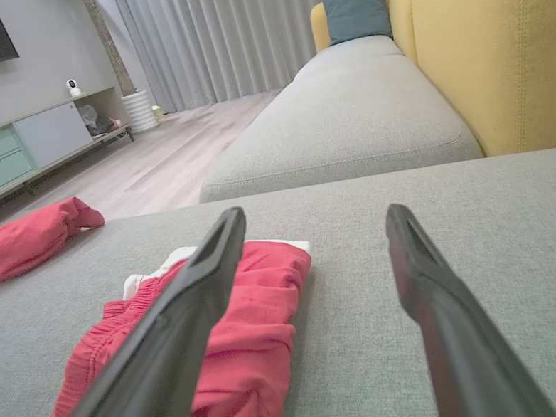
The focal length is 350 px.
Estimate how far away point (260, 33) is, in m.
3.631
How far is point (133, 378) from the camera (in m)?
0.059
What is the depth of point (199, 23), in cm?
366.5
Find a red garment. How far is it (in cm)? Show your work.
Pixel: (18, 247)
Endpoints: (4, 225), (24, 272)
Size in the image = √((24 − 4)² + (272 − 225)²) = 51 px
Real size ≈ 6.7 cm
Depth = focal length × real size ÷ size in the image = 350 × 6.7 ÷ 51 = 46.0 cm
